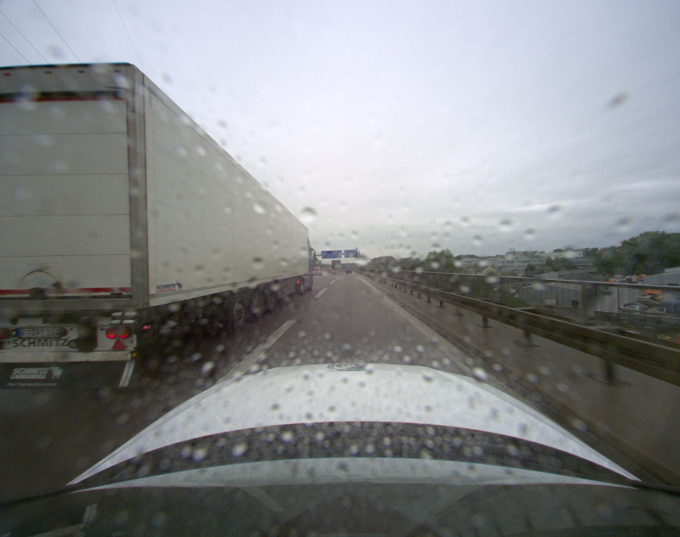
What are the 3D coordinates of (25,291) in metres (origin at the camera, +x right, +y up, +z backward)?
(-2.51, -0.19, -2.00)

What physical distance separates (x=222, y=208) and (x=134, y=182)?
2.17 metres

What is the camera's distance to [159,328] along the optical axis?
3098 mm

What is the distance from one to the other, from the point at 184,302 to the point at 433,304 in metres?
7.26

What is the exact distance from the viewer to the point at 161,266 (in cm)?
341

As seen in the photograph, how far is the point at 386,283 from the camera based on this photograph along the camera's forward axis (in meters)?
19.5

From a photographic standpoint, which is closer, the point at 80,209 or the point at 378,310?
the point at 80,209

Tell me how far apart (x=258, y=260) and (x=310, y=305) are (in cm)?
337

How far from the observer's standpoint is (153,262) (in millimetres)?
3138

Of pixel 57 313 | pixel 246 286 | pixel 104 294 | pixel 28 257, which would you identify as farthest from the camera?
pixel 246 286

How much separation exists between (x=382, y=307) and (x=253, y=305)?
4.36m

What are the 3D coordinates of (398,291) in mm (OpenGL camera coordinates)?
(2855, -1272, -13419)

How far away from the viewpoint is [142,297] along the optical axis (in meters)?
3.05

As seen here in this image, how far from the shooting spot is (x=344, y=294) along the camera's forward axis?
1321cm

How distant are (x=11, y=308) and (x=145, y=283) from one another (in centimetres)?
103

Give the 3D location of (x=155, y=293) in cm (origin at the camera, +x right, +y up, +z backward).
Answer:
(-223, -30, -300)

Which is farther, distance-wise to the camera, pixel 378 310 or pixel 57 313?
pixel 378 310

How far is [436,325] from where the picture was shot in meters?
6.09

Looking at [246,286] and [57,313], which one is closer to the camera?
[57,313]

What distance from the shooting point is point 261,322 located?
6.92 m

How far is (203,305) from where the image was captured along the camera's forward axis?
4400 mm

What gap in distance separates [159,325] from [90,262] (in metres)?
0.93

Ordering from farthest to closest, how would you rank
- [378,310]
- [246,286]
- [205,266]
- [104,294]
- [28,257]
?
[378,310], [246,286], [205,266], [104,294], [28,257]
